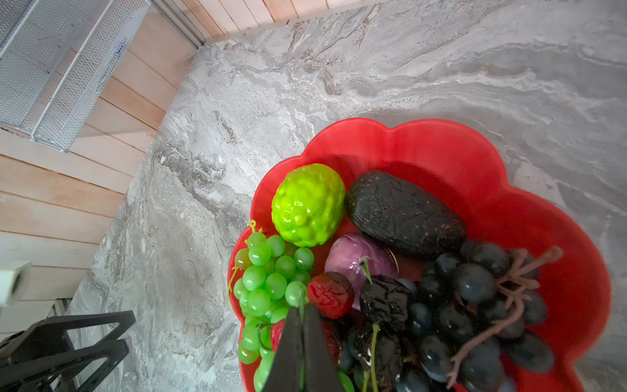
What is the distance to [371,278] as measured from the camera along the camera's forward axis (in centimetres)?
14.4

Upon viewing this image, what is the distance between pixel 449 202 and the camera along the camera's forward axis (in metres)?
0.176

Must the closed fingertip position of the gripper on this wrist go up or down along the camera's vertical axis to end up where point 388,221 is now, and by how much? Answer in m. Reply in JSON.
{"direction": "up", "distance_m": 0.030}

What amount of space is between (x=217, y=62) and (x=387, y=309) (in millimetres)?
565

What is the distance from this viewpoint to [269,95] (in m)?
0.369

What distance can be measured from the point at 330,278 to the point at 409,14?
1.044 feet

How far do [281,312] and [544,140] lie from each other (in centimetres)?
24.2

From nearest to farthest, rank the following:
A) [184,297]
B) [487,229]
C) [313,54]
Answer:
[487,229] < [184,297] < [313,54]

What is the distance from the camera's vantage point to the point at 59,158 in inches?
19.35

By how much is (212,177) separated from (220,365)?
9.91 inches

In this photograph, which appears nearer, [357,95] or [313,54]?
[357,95]

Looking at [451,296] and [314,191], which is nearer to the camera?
[451,296]

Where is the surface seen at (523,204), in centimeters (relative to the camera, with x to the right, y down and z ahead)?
(13.5, 0.7, 13.1)

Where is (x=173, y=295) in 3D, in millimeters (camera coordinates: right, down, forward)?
(-189, 146, 333)

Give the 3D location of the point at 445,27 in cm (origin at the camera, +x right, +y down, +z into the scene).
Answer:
(16.7, -17.4, 24.7)

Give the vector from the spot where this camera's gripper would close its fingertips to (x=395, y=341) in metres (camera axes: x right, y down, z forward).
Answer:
(0.059, 0.032, 0.035)

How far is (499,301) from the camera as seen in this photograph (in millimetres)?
110

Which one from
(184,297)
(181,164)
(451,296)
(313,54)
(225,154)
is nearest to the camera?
(451,296)

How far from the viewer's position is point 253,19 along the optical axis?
49.5 centimetres

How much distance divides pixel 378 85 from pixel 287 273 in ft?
0.759

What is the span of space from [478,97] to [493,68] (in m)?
0.031

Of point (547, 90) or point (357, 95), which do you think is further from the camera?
point (357, 95)

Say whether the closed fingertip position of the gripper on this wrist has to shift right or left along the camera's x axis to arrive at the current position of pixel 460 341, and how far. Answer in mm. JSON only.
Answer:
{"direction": "right", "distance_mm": 84}

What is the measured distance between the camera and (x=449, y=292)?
0.433ft

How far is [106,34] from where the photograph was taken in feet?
1.339

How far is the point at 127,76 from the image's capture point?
0.547m

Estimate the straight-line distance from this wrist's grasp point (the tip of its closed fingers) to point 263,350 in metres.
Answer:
0.089
